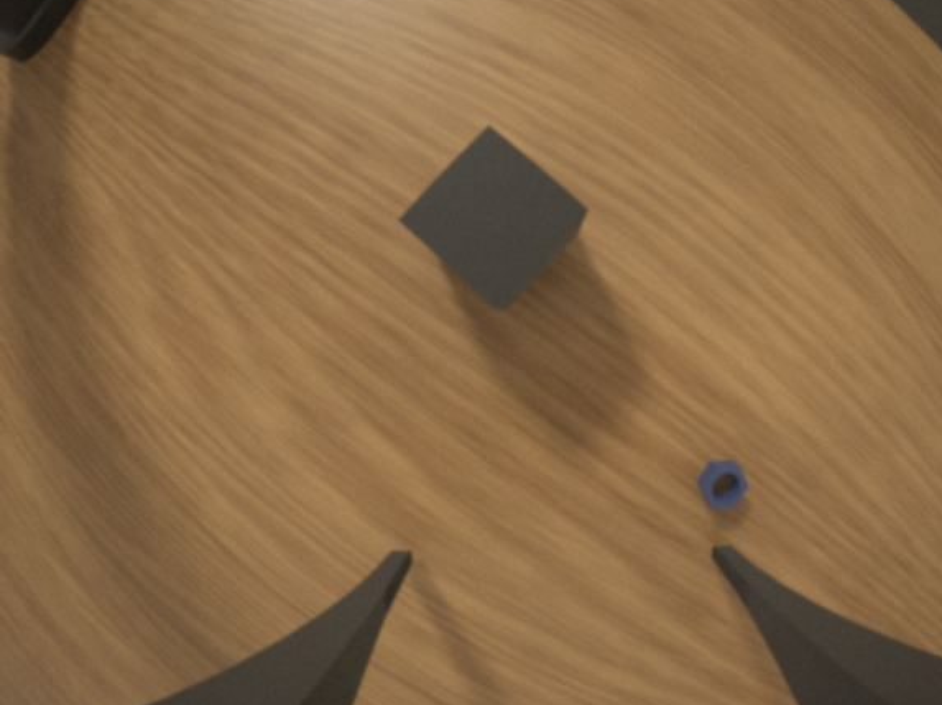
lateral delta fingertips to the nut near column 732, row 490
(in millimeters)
To line the gripper up with the nut near column 732, row 490, it needs to move 50 millimetres to the right.
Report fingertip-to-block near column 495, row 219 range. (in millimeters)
The distance separating the block near column 495, row 219 from the fingertips is 98 millimetres.
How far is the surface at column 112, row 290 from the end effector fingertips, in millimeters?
Measured from the fingertips, the surface at column 112, row 290 is 193 millimetres away.
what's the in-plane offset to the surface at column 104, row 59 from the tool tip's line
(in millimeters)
You point straight at the surface at column 104, row 59 after moving 204 millimetres to the left and 199 millimetres up.
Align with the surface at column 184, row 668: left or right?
In this image, the surface at column 184, row 668 sits on the gripper's left.
